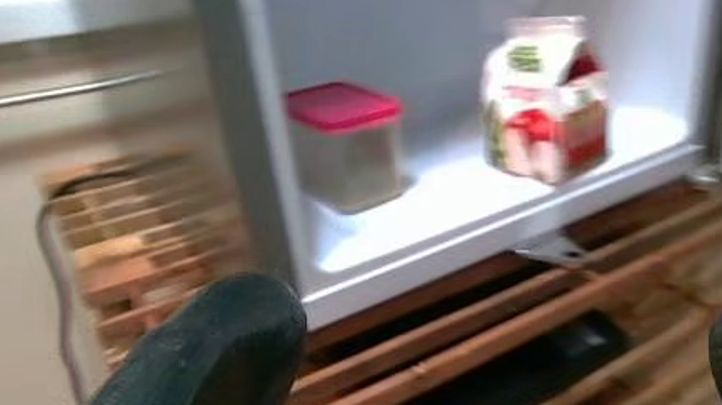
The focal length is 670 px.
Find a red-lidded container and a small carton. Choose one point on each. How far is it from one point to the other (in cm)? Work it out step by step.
Red-lidded container: pixel (345, 125), depth ≈ 42.3 cm
Small carton: pixel (542, 80), depth ≈ 45.3 cm
Offset across the image ≈ 13.3 cm
Depth offset = 45.3 - 42.3 = 3.0 cm
Distance = √(offset across the image² + depth offset²) = √(13.3² + 3.0²) = 13.6 cm
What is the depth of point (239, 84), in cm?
31.9
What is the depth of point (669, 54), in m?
0.537
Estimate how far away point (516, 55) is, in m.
0.469
